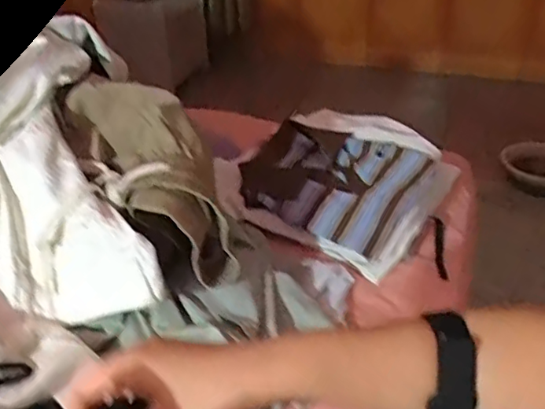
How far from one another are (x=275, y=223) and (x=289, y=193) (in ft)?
0.19

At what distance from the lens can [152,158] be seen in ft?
2.21

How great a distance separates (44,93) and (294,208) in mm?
371

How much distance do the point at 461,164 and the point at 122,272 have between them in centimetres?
63.1

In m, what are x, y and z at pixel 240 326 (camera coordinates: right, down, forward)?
(-0.038, 0.142, 0.671)

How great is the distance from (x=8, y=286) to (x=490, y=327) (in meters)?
0.56

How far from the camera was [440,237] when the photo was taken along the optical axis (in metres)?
0.90

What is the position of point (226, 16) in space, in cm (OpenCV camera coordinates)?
(-21.8, -88.7, 271.2)

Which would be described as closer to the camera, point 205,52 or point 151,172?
point 151,172

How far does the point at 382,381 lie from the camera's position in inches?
13.04

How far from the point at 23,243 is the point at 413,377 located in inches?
20.73

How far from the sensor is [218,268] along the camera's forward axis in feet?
2.32

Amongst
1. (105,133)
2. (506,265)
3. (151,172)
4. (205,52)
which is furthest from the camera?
(205,52)

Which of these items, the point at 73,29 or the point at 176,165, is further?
the point at 73,29

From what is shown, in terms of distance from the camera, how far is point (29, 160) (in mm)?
662

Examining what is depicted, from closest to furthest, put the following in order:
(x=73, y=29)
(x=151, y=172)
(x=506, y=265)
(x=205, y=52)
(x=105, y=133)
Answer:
1. (x=151, y=172)
2. (x=105, y=133)
3. (x=73, y=29)
4. (x=506, y=265)
5. (x=205, y=52)

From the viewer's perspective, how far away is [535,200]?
1621 millimetres

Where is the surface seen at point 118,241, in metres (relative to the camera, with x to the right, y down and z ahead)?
(-0.168, 0.041, 0.627)

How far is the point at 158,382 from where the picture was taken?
1.064ft

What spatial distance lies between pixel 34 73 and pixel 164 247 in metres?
0.27

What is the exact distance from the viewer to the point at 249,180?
2.913 feet

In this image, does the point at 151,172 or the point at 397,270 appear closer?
the point at 151,172

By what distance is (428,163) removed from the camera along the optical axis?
2.818 ft
